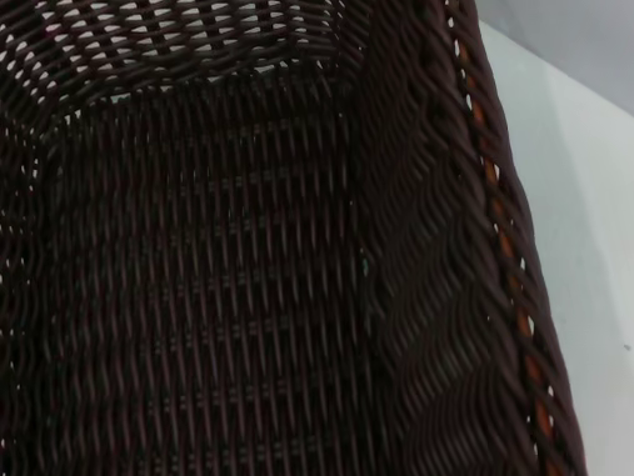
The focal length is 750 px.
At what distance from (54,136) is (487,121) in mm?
211

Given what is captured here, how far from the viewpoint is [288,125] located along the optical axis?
1.080ft

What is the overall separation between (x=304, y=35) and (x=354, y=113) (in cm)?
4.4

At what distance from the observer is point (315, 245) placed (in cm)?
30.1

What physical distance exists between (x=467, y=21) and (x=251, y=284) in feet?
0.429

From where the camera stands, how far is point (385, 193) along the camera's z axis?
277 mm

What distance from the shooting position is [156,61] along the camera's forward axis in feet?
1.116

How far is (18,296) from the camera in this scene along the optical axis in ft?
1.005

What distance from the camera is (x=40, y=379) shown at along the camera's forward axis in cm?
29.5

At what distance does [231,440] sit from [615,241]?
6.32 inches

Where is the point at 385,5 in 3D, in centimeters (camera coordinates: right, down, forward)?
(2.5, -8.4, 27.0)

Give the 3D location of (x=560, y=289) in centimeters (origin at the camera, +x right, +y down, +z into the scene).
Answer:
(9.1, 1.9, 28.2)

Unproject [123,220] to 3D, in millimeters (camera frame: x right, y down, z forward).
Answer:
(-81, -7, 320)

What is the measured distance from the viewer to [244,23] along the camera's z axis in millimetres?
328

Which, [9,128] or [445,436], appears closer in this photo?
[445,436]

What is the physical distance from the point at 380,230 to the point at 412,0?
0.274ft

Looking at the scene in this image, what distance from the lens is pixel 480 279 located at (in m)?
0.202

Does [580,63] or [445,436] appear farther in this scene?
[580,63]

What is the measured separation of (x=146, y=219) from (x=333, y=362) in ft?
0.335

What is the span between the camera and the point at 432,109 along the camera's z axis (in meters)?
0.236
